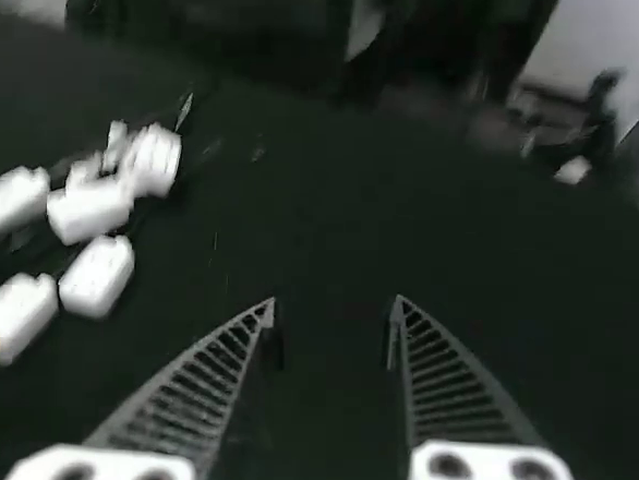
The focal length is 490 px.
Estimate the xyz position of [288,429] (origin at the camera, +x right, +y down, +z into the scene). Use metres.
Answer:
(-0.018, 0.111, 0.296)

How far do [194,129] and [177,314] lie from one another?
17.0 centimetres

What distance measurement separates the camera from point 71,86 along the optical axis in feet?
1.42

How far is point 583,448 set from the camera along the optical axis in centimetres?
30.7

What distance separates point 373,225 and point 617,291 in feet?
0.61

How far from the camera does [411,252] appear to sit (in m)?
0.37

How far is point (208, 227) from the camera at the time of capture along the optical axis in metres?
0.36

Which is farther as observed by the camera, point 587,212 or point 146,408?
point 587,212

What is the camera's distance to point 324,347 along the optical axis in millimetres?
324

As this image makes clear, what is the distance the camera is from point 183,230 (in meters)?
0.36

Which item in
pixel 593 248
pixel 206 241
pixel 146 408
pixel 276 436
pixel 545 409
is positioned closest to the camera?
pixel 146 408

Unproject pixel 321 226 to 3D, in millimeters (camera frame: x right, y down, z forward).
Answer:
(1, -10, 374)

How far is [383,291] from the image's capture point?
1.147 ft

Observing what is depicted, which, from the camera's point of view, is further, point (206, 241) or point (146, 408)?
point (206, 241)

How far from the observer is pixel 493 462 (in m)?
0.08

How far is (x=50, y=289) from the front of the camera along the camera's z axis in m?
0.32

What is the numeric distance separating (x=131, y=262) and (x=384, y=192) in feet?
0.65

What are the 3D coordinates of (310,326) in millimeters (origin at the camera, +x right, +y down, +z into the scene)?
(-6, 58, 331)

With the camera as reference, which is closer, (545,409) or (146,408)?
(146,408)

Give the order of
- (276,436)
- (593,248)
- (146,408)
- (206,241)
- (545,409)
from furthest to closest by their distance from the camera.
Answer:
1. (593,248)
2. (206,241)
3. (545,409)
4. (276,436)
5. (146,408)

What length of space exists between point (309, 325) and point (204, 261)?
0.09m

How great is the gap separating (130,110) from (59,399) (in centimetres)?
24.2

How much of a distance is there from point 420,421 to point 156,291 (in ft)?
0.90
